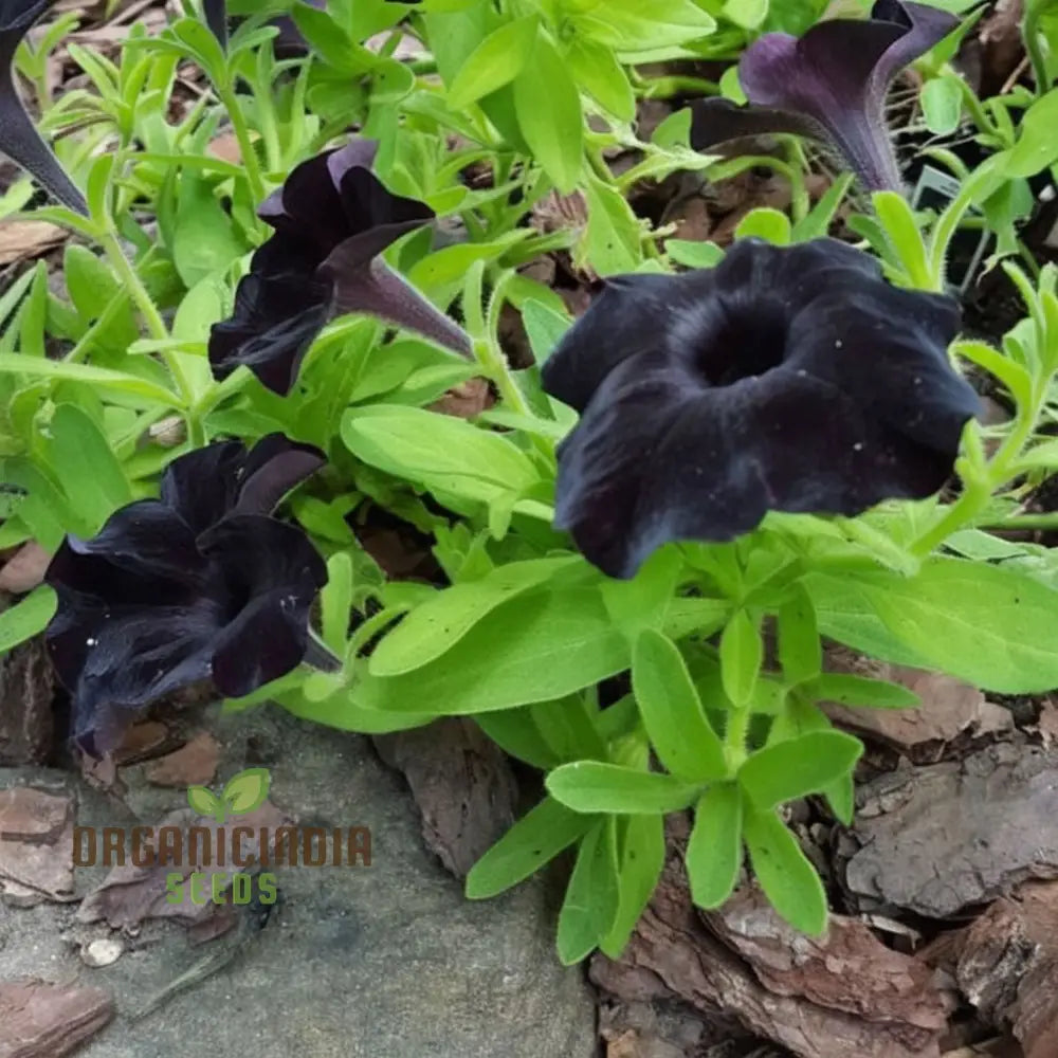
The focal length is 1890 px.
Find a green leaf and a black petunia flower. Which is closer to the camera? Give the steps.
Green leaf: at (512, 657), depth ≈ 35.0 cm
Black petunia flower: at (752, 398), depth ≈ 28.4 cm
Depths: 28.4 < 35.0
Closer to the camera: black petunia flower
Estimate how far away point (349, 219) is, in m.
0.338
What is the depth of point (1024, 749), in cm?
39.2
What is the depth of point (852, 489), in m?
0.278
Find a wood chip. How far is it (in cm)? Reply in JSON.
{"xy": [925, 719], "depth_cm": 39.2}
